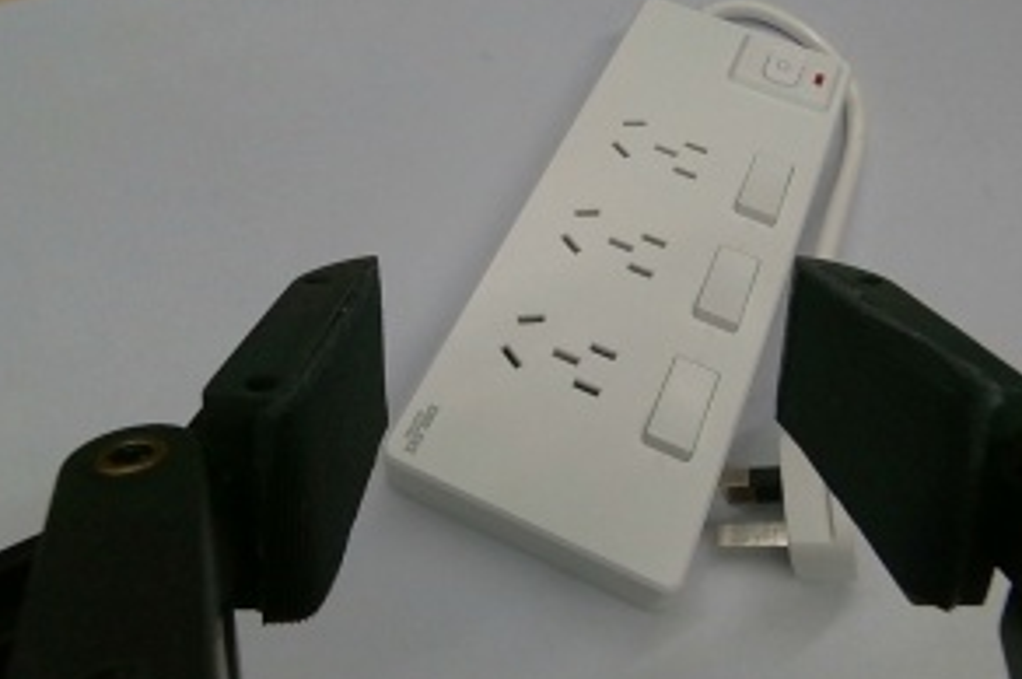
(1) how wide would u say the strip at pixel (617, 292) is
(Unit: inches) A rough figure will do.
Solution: 3 in.
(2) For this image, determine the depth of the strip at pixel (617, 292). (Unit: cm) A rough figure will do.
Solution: 23 cm.
